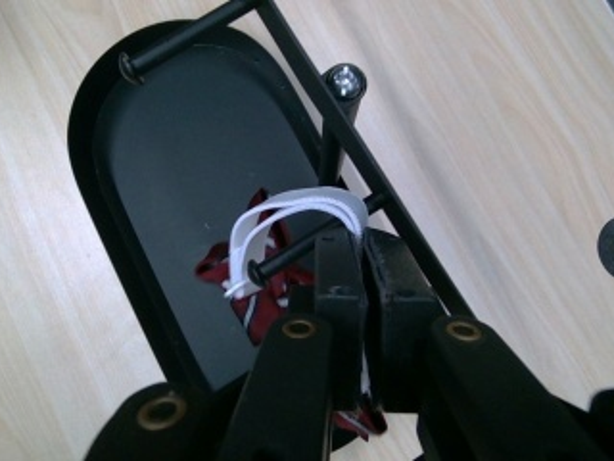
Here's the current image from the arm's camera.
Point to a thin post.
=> (344,81)
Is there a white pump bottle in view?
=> nope
